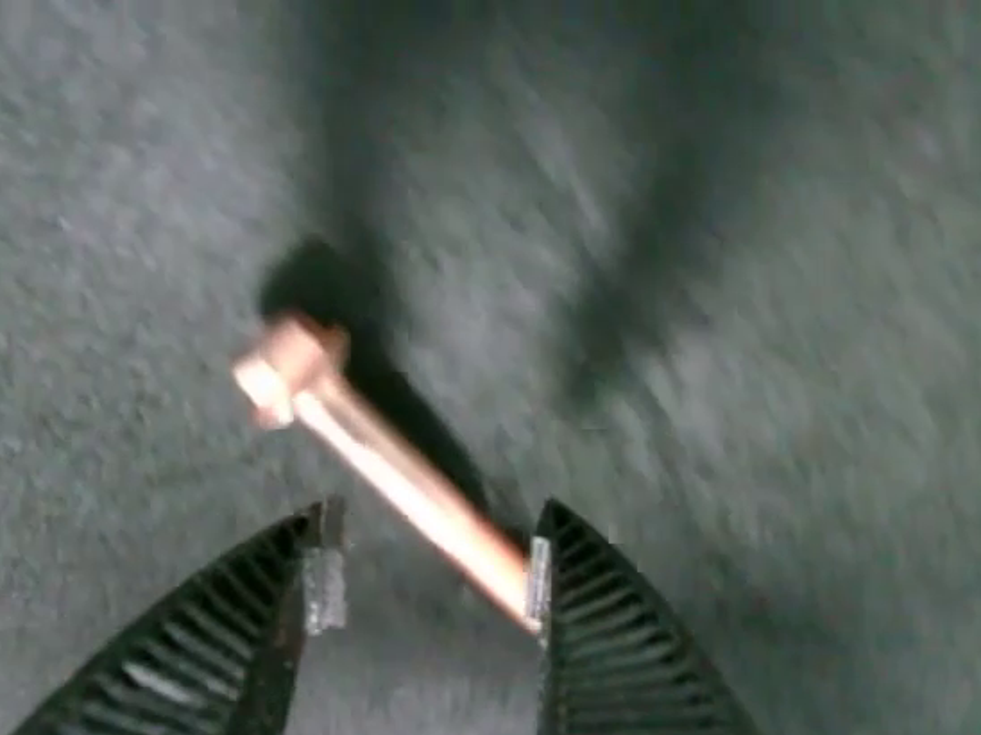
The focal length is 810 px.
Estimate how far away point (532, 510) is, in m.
0.141
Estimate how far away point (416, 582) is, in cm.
15.2
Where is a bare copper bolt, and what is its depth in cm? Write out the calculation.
Pixel: (373, 473)
Opposite edges: (256, 341), (516, 544)
Apparent span = √((516 - 256)² + (544 - 341)²) = 330 px
Physical span ≈ 5.8 cm
Depth = focal length · physical span / apparent span = 810 · 5.8 / 330 = 14.2 cm
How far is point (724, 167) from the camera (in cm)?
11.3
